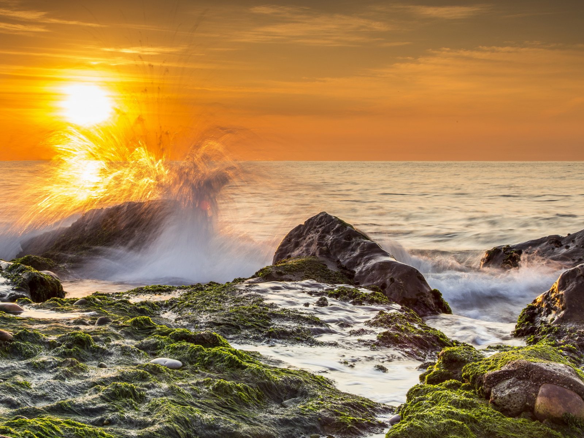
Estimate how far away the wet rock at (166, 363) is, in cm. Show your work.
Edges: (151, 359), (182, 366)
Physical size ≈ 22.0 cm
Size in pixels = √((182 − 151)² + (366 − 359)²) = 32 px
Focal length ≈ 530 px
Distance = focal length × physical size / size in pixels = 530 × 22.0 / 32 = 364.4 cm
